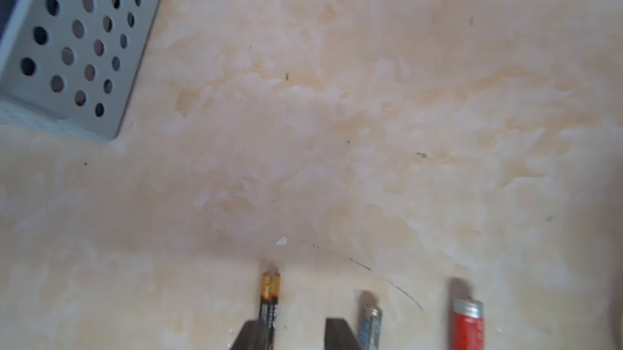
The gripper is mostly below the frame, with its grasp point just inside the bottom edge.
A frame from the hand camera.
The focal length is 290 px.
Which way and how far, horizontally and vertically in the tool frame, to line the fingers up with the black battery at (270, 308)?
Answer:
left by 0.011 m / down by 0.047 m
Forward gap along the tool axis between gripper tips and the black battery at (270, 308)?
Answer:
0.047 m
